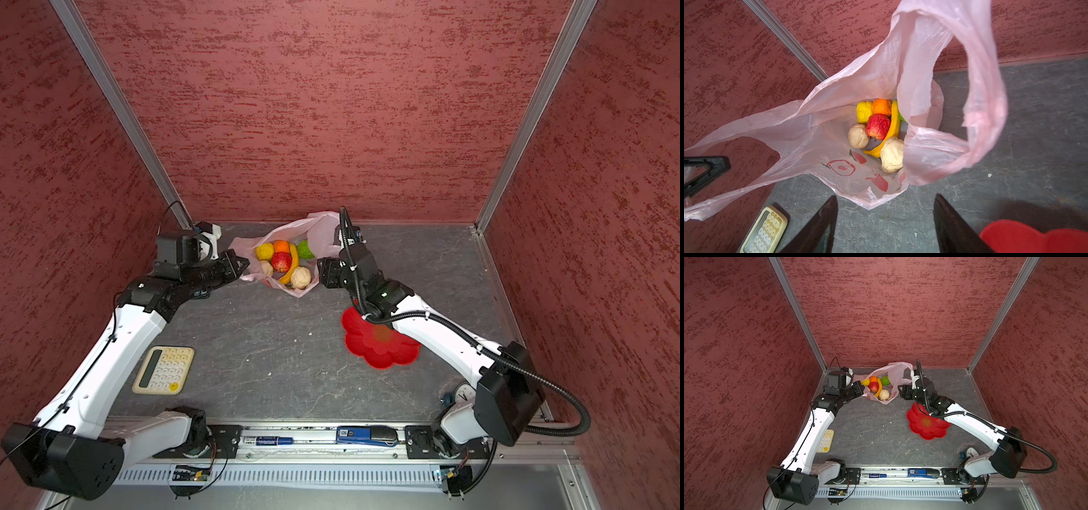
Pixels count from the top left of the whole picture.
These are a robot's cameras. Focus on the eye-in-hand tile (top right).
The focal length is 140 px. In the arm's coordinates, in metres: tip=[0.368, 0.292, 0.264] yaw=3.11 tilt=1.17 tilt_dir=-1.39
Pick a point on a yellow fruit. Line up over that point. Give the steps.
Yellow fruit: at (864, 112)
Where the gripper would land: (939, 225)
Offset right in the image ≈ -0.126 m
Offset up in the image ≈ 0.243 m
Image right, in the arm's axes = (cos(yaw), sin(yaw)) = (cos(3.11), sin(3.11)) = (-1.000, 0.032)
Image up, in the arm's axes = (-sin(yaw), cos(yaw)) = (-0.032, -1.000)
Move = offset right × image right + offset up × image up = -0.126 × (-1.000, 0.032) + 0.243 × (-0.032, -1.000) = (0.118, -0.247) m
New position = tip + move = (0.368, 0.292) + (0.118, -0.247) = (0.486, 0.045) m
Length of the move = √(0.118² + (-0.247)²) = 0.274 m
Lined up to begin with (within 0.02 m)? 0.274 ≥ 0.02, so no
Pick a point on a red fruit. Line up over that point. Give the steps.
Red fruit: at (878, 126)
Where the gripper would land: (939, 225)
Offset right in the image ≈ -0.087 m
Offset up in the image ≈ 0.189 m
Image right, in the arm's axes = (cos(yaw), sin(yaw)) = (cos(3.11), sin(3.11)) = (-1.000, 0.032)
Image up, in the arm's axes = (-sin(yaw), cos(yaw)) = (-0.032, -1.000)
Move = offset right × image right + offset up × image up = -0.087 × (-1.000, 0.032) + 0.189 × (-0.032, -1.000) = (0.081, -0.192) m
New position = tip + move = (0.368, 0.292) + (0.081, -0.192) = (0.449, 0.100) m
Length of the move = √(0.081² + (-0.192)²) = 0.208 m
Lined up to begin with (within 0.02 m)? 0.208 ≥ 0.02, so no
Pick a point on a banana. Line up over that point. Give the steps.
Banana: at (892, 129)
Where the gripper would land: (939, 225)
Offset right in the image ≈ -0.054 m
Offset up in the image ≈ 0.179 m
Image right, in the arm's axes = (cos(yaw), sin(yaw)) = (cos(3.11), sin(3.11)) = (-1.000, 0.032)
Image up, in the arm's axes = (-sin(yaw), cos(yaw)) = (-0.032, -1.000)
Move = offset right × image right + offset up × image up = -0.054 × (-1.000, 0.032) + 0.179 × (-0.032, -1.000) = (0.048, -0.181) m
New position = tip + move = (0.368, 0.292) + (0.048, -0.181) = (0.416, 0.111) m
Length of the move = √(0.048² + (-0.181)²) = 0.187 m
Lined up to begin with (within 0.02 m)? 0.187 ≥ 0.02, so no
